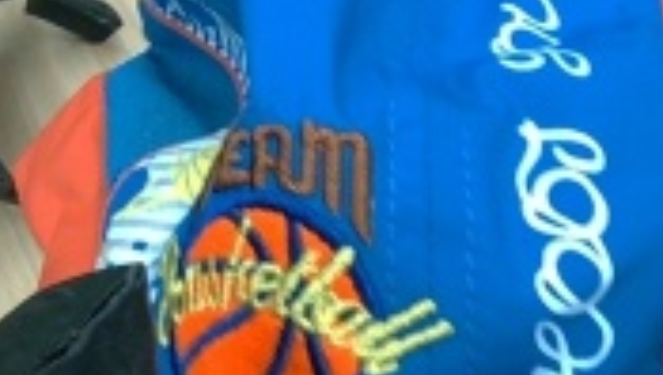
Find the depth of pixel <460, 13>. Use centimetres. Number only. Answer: 14.1
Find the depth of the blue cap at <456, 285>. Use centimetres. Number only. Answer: 10.2
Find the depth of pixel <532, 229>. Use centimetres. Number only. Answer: 10.7
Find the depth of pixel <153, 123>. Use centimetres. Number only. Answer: 20.8
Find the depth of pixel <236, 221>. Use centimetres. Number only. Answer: 10.9
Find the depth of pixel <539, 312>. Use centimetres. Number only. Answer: 10.3
